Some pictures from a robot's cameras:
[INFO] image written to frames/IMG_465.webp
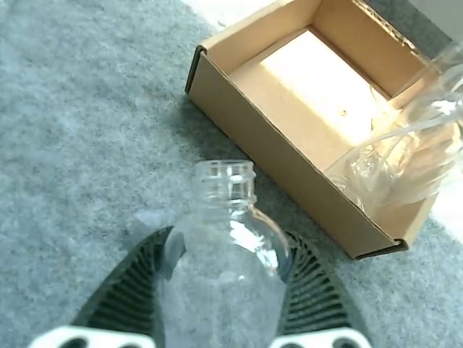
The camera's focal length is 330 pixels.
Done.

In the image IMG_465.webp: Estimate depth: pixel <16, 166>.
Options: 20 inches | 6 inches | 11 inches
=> 6 inches
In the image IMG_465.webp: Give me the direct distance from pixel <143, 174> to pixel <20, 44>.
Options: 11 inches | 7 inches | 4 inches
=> 4 inches
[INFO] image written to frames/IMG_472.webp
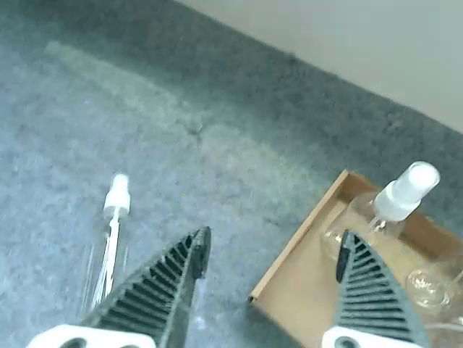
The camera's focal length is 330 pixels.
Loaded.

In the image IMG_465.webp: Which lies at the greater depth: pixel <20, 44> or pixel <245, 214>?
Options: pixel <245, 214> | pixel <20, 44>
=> pixel <20, 44>
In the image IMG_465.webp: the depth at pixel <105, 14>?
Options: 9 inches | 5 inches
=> 9 inches
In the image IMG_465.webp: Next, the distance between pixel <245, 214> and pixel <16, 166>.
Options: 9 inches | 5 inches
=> 5 inches
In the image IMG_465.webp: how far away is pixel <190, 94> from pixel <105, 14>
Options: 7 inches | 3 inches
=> 3 inches
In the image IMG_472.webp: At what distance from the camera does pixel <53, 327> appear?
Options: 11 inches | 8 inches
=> 11 inches
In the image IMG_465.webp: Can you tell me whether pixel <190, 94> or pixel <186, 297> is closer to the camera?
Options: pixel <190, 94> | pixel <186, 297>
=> pixel <186, 297>
